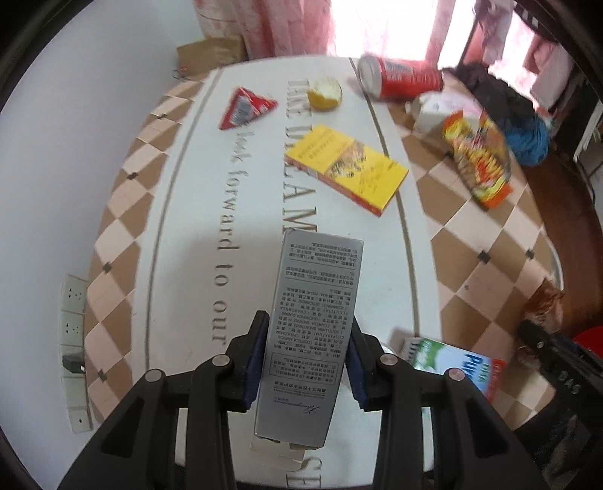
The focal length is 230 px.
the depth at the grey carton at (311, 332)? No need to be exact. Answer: 9 cm.
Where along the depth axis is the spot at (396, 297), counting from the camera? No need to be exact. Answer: 16 cm.
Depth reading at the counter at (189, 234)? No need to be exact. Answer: 19 cm.
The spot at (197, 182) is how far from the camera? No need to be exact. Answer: 21 cm.
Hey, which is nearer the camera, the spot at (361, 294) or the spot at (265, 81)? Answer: The spot at (361, 294).
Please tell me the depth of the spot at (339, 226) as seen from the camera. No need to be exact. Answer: 18 cm.
